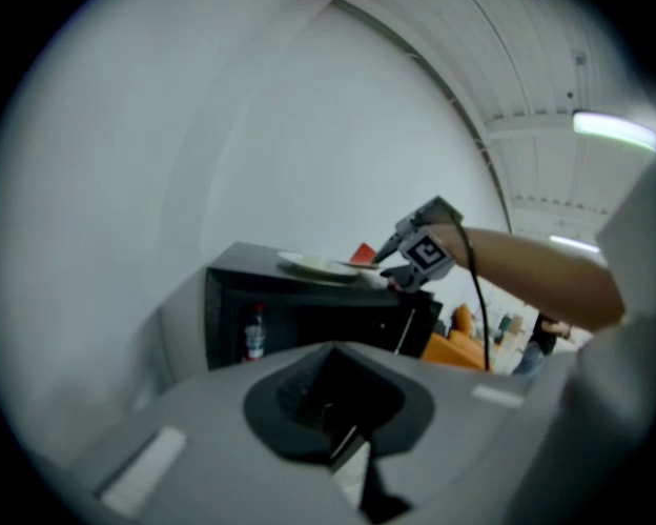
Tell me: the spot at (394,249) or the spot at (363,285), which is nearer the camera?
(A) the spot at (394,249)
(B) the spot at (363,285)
(B) the spot at (363,285)
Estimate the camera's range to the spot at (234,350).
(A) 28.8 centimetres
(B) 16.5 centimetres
(B) 16.5 centimetres
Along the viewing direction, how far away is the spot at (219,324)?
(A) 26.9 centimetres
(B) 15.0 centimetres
(B) 15.0 centimetres
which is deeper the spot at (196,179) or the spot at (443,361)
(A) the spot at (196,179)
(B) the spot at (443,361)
(B) the spot at (443,361)
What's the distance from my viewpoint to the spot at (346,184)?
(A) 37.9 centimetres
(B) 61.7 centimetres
(B) 61.7 centimetres
